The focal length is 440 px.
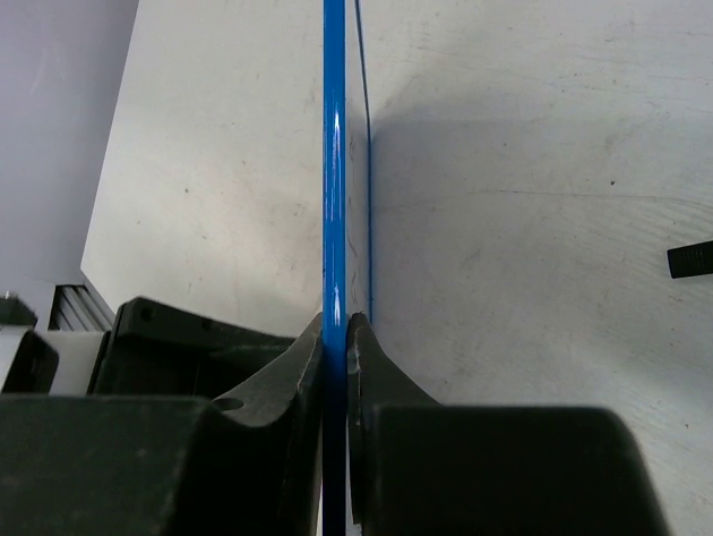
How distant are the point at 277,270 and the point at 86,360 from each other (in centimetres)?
18.1

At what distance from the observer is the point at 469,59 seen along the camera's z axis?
28.2 cm

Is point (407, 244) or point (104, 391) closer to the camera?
point (104, 391)

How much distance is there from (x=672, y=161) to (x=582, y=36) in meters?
0.085

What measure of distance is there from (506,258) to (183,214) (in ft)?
1.226

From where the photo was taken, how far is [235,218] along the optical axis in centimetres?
43.4

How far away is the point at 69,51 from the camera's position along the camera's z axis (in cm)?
61.3

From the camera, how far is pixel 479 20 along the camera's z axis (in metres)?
0.279

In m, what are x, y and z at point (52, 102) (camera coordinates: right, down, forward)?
(-0.427, -0.232, 0.622)

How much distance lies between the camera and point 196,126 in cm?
49.2

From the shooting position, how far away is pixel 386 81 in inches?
12.74

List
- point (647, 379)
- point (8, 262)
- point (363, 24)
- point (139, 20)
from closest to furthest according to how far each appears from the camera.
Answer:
point (647, 379) → point (363, 24) → point (139, 20) → point (8, 262)

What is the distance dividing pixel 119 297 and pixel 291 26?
42.0 centimetres

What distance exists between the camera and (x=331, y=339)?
0.364 ft

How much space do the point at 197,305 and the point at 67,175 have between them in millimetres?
382

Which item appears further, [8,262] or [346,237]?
[8,262]

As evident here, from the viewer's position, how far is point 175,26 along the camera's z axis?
53.5 centimetres

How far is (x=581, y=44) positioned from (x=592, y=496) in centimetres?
27.1

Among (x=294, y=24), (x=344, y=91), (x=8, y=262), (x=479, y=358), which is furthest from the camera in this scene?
(x=8, y=262)

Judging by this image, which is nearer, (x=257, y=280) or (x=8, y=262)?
(x=257, y=280)

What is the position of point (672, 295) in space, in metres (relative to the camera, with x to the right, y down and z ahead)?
(0.149, 0.013, 0.206)

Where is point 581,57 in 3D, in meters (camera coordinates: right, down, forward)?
(0.122, -0.114, 0.239)

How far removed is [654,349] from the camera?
0.686 feet
